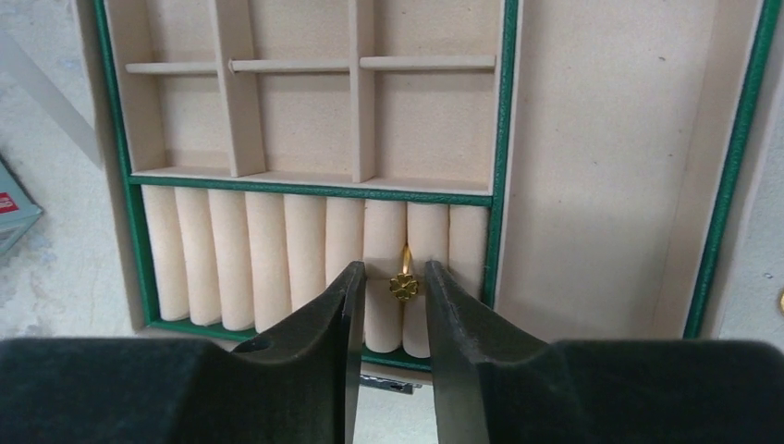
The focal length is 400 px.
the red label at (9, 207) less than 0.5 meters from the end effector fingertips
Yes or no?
Yes
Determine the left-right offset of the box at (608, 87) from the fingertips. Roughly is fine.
Right: 7 centimeters
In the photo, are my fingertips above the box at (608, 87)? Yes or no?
No
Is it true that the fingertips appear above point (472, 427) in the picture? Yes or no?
Yes
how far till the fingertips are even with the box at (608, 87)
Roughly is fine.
Approx. 4 centimeters
